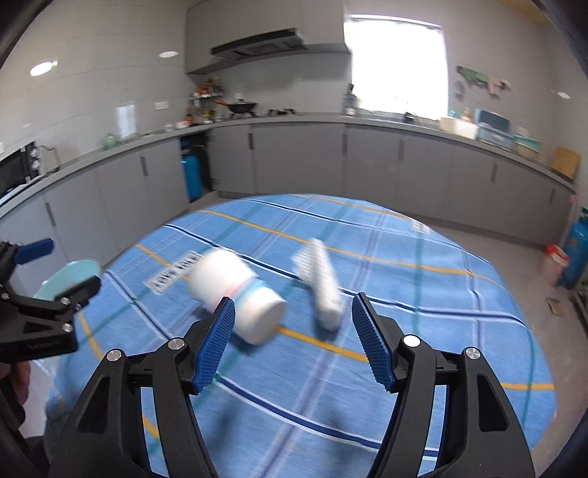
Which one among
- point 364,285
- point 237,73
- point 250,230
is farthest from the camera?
point 237,73

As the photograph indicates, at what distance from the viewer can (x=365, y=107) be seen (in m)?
1.887

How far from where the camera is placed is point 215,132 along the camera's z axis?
1.948 metres

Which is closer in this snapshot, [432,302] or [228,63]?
[432,302]

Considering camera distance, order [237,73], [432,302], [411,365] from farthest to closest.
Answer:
[237,73] → [432,302] → [411,365]

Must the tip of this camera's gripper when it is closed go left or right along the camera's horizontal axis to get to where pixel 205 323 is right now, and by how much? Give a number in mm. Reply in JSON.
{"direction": "left", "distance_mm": 38}

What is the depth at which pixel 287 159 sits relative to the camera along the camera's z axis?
73.50 inches

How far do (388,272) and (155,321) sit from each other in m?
0.305

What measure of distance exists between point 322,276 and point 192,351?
16.5 centimetres

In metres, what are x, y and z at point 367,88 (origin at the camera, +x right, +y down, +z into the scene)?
(0.757, -1.503, 1.781)

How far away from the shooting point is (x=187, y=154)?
193.9 cm

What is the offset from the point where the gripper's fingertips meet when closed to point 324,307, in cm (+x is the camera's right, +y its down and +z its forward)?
(2.8, 2.2, 6.5)

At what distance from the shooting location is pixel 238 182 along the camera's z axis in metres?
2.163

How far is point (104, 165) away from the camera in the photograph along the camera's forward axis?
103.3 centimetres

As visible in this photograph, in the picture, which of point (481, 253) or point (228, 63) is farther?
point (228, 63)

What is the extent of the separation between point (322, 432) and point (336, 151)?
5.944 feet

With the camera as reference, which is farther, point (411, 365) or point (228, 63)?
point (228, 63)

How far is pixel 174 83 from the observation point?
6.053 ft

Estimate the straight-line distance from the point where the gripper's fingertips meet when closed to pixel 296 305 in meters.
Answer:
0.129

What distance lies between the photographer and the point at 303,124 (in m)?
1.664

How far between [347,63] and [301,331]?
7.990 ft

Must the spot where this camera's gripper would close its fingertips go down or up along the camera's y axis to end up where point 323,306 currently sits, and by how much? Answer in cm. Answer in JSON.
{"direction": "down", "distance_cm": 2.1}

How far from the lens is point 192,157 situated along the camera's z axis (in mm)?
1979

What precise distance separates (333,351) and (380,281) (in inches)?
4.81

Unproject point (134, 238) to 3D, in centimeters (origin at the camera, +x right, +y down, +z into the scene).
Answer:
(-117.6, -2.1, 141.3)

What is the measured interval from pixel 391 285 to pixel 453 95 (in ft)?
7.848

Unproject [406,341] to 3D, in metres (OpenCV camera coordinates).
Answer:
(0.044, 0.038, 0.072)
